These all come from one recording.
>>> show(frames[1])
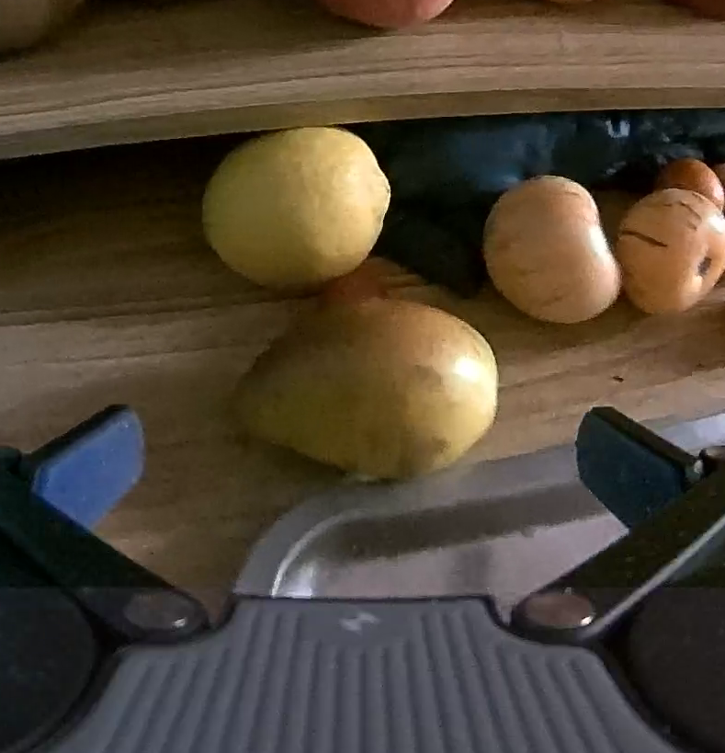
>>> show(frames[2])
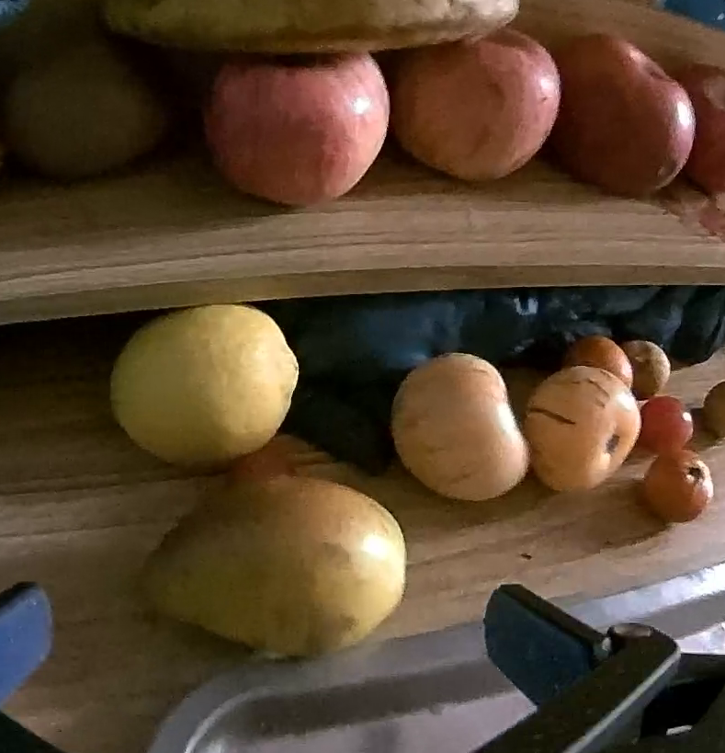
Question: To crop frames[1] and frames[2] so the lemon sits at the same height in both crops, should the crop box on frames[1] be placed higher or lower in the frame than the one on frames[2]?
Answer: higher

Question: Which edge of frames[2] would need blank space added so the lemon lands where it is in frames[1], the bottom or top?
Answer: bottom

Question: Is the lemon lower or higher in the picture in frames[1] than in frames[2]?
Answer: higher

